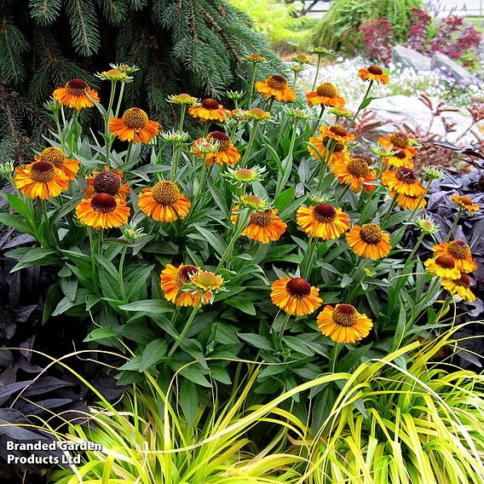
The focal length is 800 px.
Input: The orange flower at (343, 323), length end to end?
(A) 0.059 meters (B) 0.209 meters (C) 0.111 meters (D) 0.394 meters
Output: A
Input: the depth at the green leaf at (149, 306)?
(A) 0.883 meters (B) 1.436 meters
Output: A
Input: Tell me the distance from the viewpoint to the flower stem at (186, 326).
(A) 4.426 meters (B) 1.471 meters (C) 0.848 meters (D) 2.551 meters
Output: C
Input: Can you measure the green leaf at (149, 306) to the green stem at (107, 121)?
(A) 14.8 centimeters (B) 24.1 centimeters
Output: B
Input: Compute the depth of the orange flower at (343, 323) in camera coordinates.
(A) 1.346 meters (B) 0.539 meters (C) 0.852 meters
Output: C
